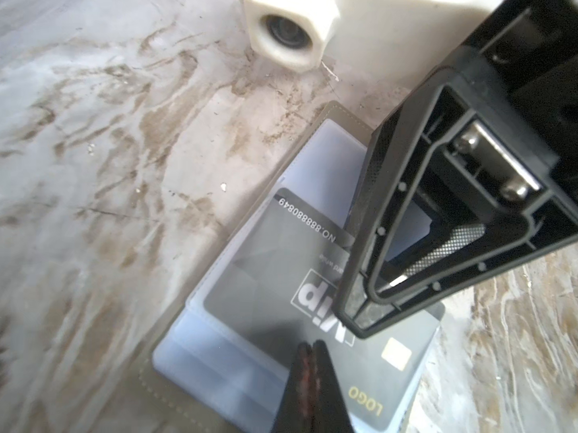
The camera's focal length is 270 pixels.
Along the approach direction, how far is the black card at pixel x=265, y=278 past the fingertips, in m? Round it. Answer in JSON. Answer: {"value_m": 0.03}
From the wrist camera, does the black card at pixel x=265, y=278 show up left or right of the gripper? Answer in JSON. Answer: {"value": "left"}
